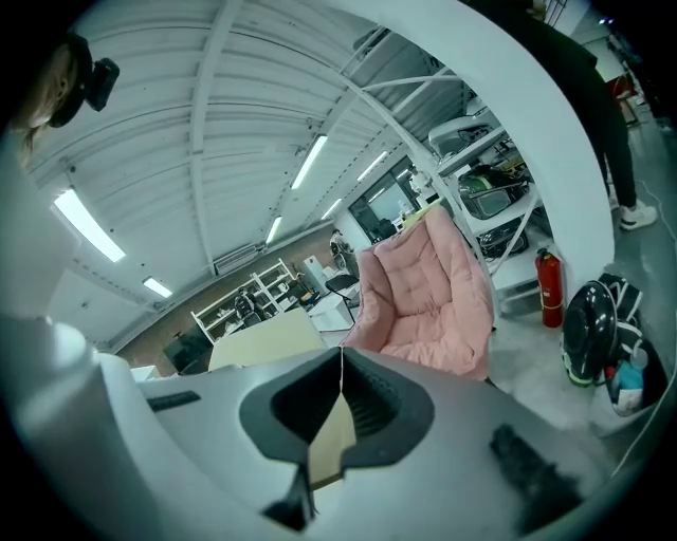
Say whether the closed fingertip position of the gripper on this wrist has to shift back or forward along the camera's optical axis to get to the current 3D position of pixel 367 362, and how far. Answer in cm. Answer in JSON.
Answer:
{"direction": "back", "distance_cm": 2.4}

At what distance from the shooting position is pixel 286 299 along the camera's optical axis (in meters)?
4.728

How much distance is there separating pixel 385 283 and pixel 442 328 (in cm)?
44.0

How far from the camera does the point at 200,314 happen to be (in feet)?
11.301

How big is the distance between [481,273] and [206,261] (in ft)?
16.672

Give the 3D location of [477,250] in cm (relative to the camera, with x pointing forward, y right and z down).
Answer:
(77.0, 80.6, -11.4)

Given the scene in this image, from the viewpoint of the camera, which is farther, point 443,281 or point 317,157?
point 317,157

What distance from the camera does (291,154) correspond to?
8.326 feet

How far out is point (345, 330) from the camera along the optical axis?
2.293 m

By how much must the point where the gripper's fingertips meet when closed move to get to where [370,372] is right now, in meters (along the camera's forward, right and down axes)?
(-0.033, 0.022, -0.001)

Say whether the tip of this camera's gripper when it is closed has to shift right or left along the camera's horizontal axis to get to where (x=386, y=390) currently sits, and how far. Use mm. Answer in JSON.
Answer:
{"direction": "right", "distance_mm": 28}

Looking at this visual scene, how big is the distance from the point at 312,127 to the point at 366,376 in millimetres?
3281

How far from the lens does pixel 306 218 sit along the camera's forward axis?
5213 millimetres

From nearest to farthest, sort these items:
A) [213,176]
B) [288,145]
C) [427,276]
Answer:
[427,276], [213,176], [288,145]

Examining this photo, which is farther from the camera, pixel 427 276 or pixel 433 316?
pixel 427 276

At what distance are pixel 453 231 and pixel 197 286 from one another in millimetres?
5785

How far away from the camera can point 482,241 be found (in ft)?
3.755

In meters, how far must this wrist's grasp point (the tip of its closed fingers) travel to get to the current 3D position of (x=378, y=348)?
0.708

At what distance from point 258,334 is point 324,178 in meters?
4.766

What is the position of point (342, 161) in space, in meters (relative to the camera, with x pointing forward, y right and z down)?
(3.810, 0.041, -2.940)

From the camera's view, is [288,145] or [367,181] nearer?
[288,145]

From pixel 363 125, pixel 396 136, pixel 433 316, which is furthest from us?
pixel 396 136

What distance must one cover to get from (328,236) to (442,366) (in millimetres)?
5369

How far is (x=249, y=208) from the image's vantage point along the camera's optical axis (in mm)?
3244

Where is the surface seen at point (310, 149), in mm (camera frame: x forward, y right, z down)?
(2220, -491, -1972)

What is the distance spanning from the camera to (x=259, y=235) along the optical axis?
15.360 ft

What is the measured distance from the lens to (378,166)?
15.027 feet
